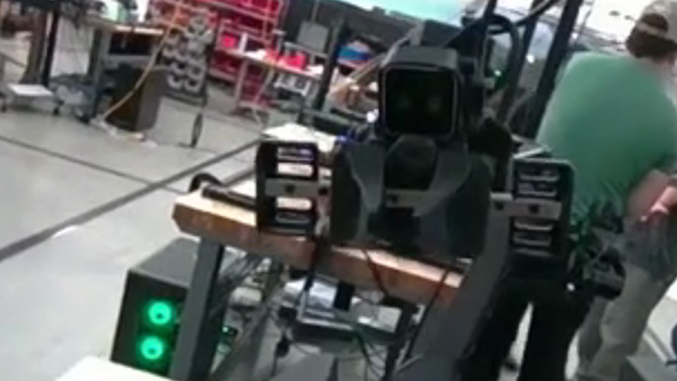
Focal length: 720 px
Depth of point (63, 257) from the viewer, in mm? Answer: 3435
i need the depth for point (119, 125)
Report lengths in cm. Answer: 596.7
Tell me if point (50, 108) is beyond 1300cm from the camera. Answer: Nope
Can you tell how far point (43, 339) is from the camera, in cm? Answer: 267.3
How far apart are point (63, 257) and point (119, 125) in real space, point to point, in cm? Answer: 269.3
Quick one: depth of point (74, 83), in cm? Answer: 593.0
